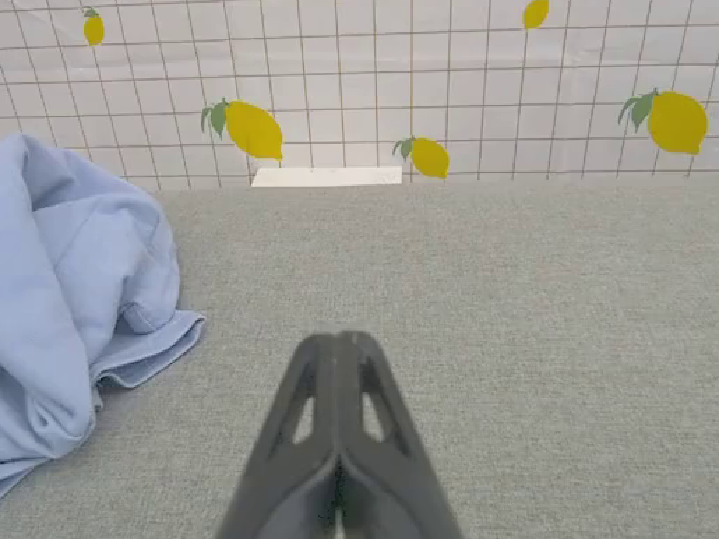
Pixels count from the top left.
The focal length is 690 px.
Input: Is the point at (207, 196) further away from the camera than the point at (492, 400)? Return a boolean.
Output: True
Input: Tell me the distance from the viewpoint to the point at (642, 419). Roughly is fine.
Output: 286 millimetres.
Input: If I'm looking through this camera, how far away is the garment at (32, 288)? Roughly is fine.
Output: Its depth is about 279 millimetres.
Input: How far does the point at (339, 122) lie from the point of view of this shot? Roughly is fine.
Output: It's roughly 987 millimetres from the lens.
